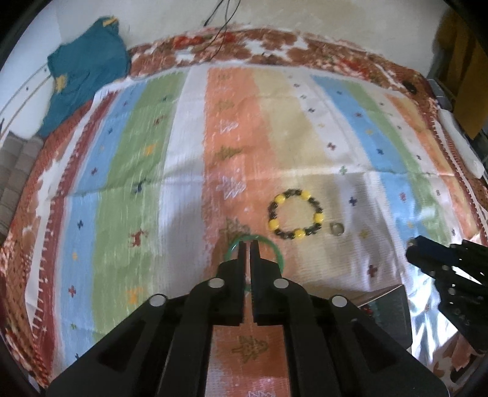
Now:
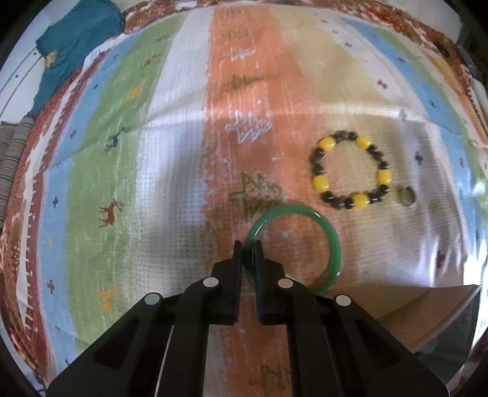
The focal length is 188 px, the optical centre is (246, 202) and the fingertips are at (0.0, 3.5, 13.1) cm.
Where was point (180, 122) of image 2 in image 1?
[187, 182]
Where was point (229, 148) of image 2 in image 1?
[219, 201]
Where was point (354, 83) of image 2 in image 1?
[307, 150]
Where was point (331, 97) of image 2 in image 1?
[286, 165]
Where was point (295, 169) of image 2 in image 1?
[258, 215]
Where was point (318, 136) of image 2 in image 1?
[275, 193]
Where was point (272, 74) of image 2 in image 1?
[248, 147]
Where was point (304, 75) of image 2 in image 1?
[271, 147]
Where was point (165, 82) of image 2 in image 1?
[173, 147]
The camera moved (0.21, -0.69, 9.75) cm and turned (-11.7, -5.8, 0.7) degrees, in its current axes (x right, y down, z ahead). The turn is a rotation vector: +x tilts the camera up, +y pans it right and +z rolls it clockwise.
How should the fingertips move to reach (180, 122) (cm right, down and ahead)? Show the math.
Match in image 1: (187, 182)
Lens distortion: too large to triangulate
Estimated depth ≈ 15.3 cm
Right of the camera ≈ -6.0 cm
Down from the camera ≈ -7.3 cm
Offset = (right, down, depth) − fingertips = (-6.0, -7.3, 15.3) − (0.0, 3.5, 13.1) = (-6.0, -10.8, 2.2) cm
Would closing now pinch that exact spot? no
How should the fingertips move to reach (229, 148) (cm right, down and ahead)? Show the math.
Match in image 1: (219, 201)
Lens distortion: too large to triangulate
Estimated depth ≈ 14.4 cm
Right of the camera = (x − centre x) × depth / focal length = (229 − 246) × 14.4 / 188 = -1.3 cm
Down from the camera = (y − centre y) × depth / focal length = (148 − 202) × 14.4 / 188 = -4.1 cm
Offset = (right, down, depth) − fingertips = (-1.3, -4.1, 14.4) − (0.0, 3.5, 13.1) = (-1.3, -7.6, 1.3) cm
Would closing now pinch that exact spot? no
